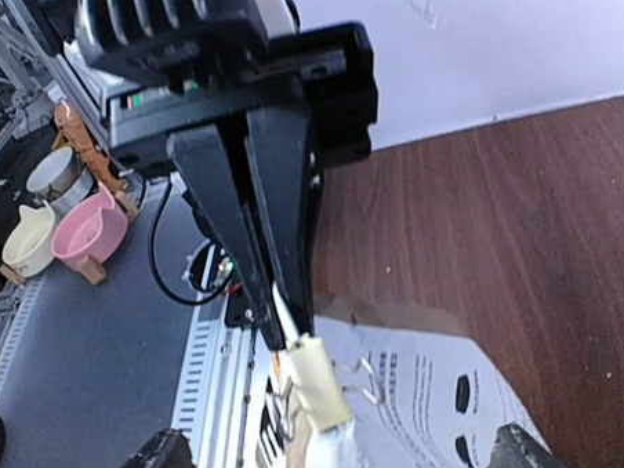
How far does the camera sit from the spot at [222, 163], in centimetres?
14.5
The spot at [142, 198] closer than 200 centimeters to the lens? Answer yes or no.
yes
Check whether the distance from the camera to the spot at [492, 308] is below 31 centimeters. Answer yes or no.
no
